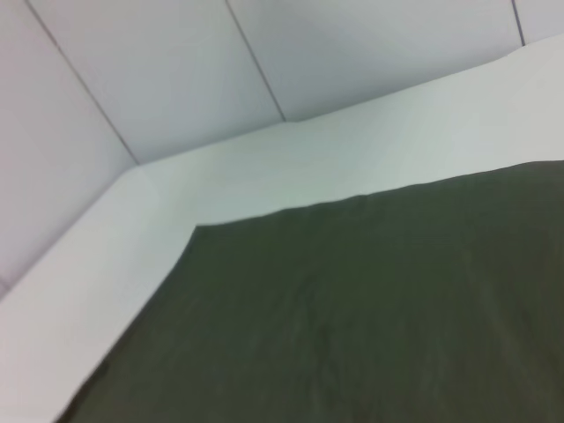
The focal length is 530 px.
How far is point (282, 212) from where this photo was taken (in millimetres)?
668

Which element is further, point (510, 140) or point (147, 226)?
point (147, 226)

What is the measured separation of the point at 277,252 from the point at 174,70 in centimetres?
49.2

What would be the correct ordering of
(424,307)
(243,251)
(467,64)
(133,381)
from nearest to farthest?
(424,307) → (133,381) → (243,251) → (467,64)

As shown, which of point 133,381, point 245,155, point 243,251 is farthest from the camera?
point 245,155

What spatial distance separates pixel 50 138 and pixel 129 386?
619mm

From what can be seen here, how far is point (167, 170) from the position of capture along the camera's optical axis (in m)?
1.01

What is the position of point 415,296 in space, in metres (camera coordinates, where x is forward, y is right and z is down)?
(0.440, 0.106, 0.068)

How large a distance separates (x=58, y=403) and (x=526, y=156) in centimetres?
53.5

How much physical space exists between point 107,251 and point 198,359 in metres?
0.38

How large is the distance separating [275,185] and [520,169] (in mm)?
329

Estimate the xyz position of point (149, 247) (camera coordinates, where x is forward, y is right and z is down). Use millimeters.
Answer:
(768, -197, 48)

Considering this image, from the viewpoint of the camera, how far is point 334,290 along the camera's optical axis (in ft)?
1.62

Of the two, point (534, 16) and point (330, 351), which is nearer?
point (330, 351)

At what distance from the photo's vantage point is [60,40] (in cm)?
97.6

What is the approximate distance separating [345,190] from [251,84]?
352 mm

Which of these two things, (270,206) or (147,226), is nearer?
(270,206)

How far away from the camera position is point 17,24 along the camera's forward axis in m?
0.94

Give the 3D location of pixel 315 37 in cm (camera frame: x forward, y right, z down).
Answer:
(81.8, 4.3, -26.9)

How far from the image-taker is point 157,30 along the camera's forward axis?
0.90 meters

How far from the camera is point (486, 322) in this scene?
1.273ft

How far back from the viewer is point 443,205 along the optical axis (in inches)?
20.78

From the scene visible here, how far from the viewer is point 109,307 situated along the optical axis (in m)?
0.67
